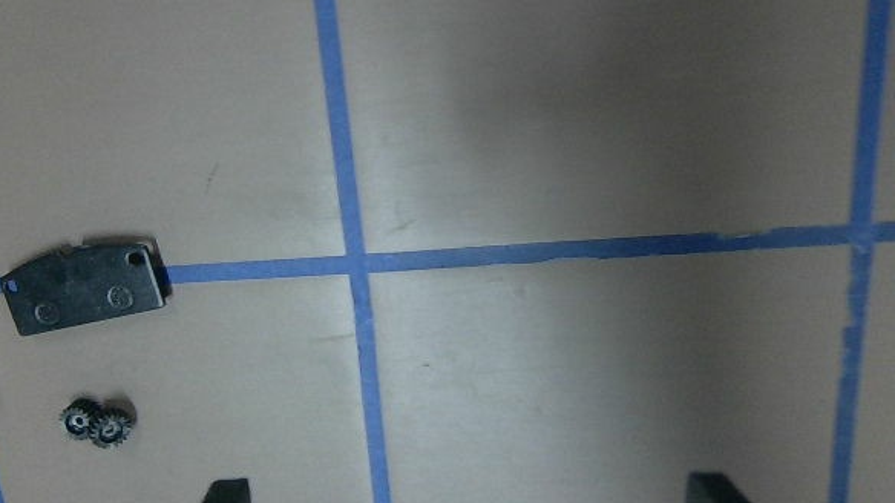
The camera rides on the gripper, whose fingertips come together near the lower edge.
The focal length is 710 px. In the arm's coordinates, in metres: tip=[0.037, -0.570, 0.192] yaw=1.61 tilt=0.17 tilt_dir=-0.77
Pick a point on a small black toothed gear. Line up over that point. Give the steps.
Small black toothed gear: pixel (78, 417)
Where the gripper would land: (484, 259)
Offset right in the picture ≈ -0.228 m
Offset up in the picture ≈ -0.096 m
Picture right, in the arm's axes = (cos(yaw), sin(yaw)) = (cos(1.61), sin(1.61)) = (-0.039, 0.999)
Picture up, in the arm's axes = (-sin(yaw), cos(yaw)) = (-0.999, -0.039)
Move = offset right × picture right + offset up × picture up = -0.228 × (-0.039, 0.999) + (-0.096) × (-0.999, -0.039) = (0.105, -0.224) m
Target = tip + move = (0.037, -0.570) + (0.105, -0.224) = (0.142, -0.794) m
Length of the move = √(0.105² + (-0.224)²) = 0.247 m
Lined up before the move (within 0.02 m)? 0.247 ≥ 0.02, so no
